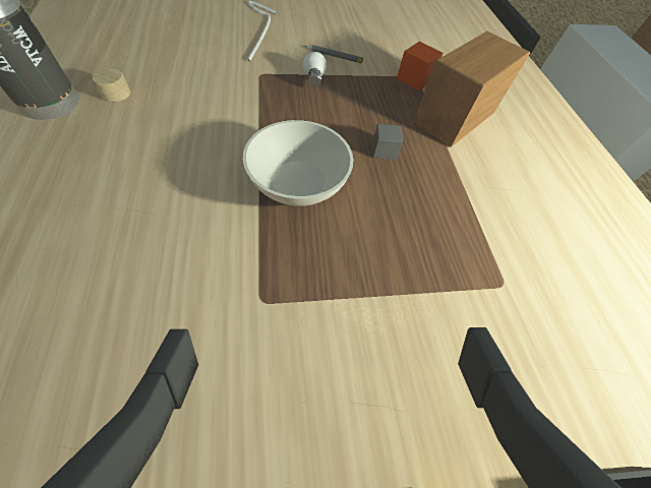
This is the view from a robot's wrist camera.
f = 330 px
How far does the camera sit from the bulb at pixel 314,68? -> Roughly 42 centimeters from the viewpoint.
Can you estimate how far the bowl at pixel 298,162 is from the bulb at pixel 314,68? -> Best guess: 15 centimeters.
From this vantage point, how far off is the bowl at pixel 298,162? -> 35 centimeters from the camera.
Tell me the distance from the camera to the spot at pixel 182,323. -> The depth is 26 centimeters.
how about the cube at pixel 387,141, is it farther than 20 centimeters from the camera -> Yes.
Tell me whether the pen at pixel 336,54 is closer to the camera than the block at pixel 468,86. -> No.
